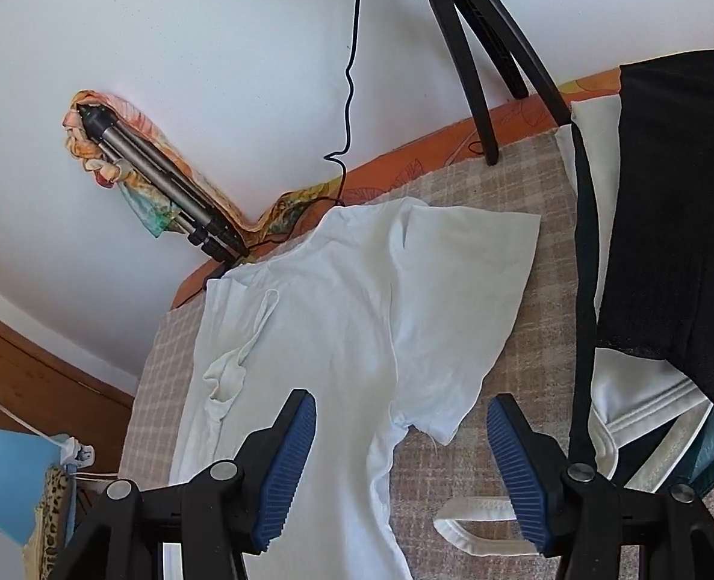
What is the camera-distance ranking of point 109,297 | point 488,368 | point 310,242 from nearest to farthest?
point 488,368
point 310,242
point 109,297

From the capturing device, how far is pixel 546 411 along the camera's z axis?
0.150 m

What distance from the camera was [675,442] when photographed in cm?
7.8

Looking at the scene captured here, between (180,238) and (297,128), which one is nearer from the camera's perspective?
(297,128)

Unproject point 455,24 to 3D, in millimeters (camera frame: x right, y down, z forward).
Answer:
(61, -182, 199)

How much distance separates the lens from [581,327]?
128mm

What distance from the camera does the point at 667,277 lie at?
3.33 inches

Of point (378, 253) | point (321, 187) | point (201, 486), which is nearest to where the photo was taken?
point (201, 486)

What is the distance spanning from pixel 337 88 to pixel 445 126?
0.117 meters

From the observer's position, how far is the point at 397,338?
0.230 meters

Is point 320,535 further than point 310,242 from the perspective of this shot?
No

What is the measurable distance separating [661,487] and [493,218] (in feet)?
0.586

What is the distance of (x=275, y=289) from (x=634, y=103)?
34.3 cm

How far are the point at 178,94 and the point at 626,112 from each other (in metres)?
0.426

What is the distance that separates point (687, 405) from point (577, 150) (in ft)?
0.471

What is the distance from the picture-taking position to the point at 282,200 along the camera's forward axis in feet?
1.538

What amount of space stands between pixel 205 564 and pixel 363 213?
0.305 metres

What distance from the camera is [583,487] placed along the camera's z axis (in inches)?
2.39

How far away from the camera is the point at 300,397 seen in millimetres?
108

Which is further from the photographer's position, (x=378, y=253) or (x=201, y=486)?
(x=378, y=253)

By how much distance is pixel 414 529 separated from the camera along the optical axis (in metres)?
0.159

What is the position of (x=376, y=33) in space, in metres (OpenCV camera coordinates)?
(0.011, -0.232, 0.277)

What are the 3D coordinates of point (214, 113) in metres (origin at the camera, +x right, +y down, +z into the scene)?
(-0.168, -0.203, 0.373)
